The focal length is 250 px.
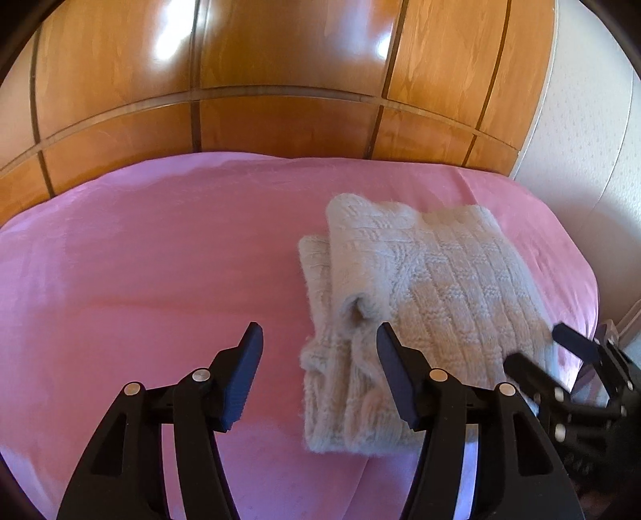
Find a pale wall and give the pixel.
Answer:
(601,139)

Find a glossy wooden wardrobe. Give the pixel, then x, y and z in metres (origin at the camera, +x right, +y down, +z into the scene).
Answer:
(280, 80), at (-0.072, -0.338, 0.365)

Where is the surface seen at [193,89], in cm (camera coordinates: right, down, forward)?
(-22.2, -30.3, 31.3)

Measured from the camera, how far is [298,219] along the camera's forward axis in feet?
1.121

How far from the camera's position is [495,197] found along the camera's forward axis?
559 mm

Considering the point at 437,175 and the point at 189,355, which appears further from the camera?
the point at 437,175

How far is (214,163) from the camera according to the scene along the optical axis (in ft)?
1.352

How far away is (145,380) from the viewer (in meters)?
0.150

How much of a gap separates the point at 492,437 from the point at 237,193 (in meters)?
0.399

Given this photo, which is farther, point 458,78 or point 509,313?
point 458,78

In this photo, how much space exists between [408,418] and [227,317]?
186 millimetres

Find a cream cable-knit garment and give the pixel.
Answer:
(432, 280)

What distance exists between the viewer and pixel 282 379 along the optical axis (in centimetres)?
18.0

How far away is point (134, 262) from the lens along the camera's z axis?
0.229 meters

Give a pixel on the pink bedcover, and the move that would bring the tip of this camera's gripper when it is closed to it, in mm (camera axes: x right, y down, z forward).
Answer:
[140,259], offset (-210, -36, 103)

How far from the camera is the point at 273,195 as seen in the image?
1.233 ft

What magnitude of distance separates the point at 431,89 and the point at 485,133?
30.9 cm

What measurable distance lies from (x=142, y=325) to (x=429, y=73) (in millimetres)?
725

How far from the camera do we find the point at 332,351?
0.153 metres

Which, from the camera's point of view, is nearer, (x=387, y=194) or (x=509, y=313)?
(x=509, y=313)

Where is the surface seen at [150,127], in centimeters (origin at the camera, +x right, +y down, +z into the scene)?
(-30.4, -24.2, 31.6)
